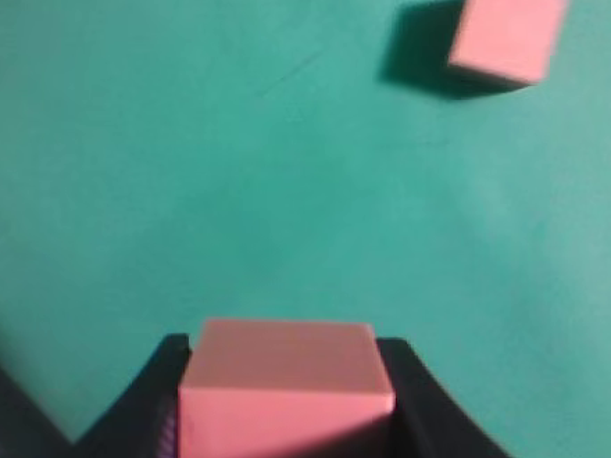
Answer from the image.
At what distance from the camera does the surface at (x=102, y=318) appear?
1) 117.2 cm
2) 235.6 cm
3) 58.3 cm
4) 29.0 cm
4)

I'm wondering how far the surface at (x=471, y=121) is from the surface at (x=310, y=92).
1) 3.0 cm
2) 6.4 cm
2)

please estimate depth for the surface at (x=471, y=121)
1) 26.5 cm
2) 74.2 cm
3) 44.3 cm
1)

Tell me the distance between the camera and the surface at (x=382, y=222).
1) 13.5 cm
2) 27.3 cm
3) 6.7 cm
2)

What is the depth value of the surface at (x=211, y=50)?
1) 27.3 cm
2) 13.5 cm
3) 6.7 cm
1)

